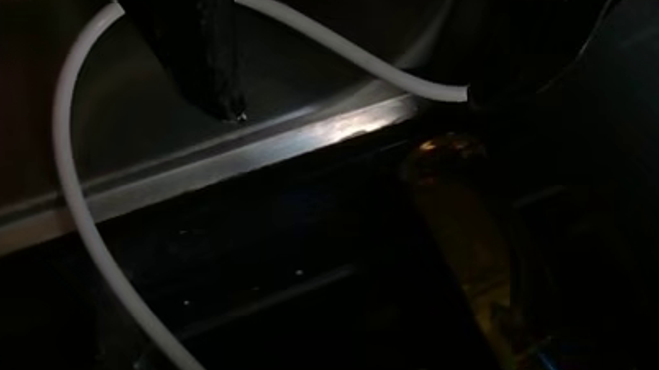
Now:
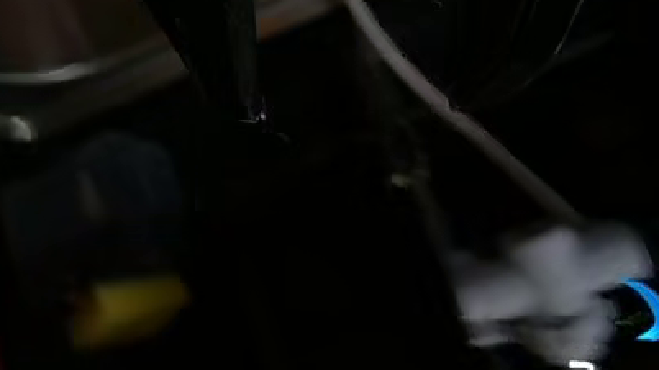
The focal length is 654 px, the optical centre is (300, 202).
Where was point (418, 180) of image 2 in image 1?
out of view
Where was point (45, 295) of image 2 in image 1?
out of view
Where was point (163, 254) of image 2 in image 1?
out of view
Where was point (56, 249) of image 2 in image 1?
out of view
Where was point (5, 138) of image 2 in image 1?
out of view
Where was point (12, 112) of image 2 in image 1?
out of view
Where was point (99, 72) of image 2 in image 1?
out of view
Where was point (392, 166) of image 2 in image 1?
out of view
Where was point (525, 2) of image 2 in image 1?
on the gripper
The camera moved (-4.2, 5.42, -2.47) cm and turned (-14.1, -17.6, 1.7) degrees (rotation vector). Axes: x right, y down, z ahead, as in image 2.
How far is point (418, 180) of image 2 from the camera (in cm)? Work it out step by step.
Same point in image 1: out of view, so can't triangulate
Depth by eye: about 46.8 cm
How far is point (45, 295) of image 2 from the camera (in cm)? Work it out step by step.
Same point in image 1: out of view, so can't triangulate
Depth by eye: about 49.5 cm
